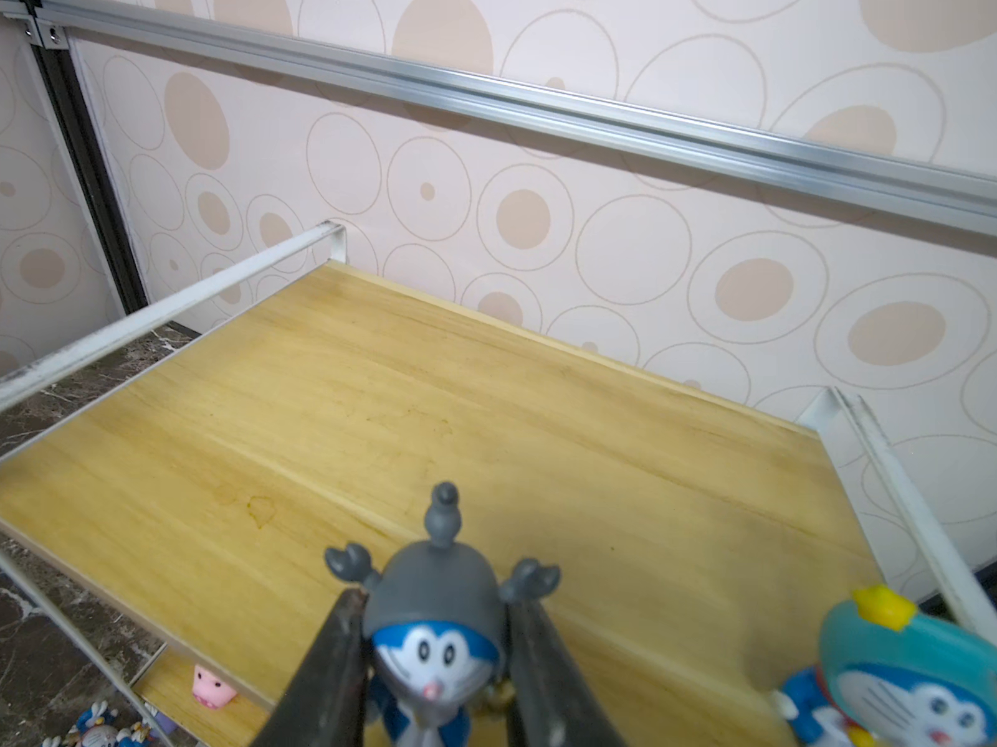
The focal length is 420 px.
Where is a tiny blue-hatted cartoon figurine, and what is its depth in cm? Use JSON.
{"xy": [433, 624], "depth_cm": 7.4}
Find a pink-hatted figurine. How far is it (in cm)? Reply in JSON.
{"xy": [204, 691], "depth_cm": 22.6}
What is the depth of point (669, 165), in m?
0.36
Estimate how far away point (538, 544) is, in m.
0.14
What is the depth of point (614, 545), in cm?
14.4
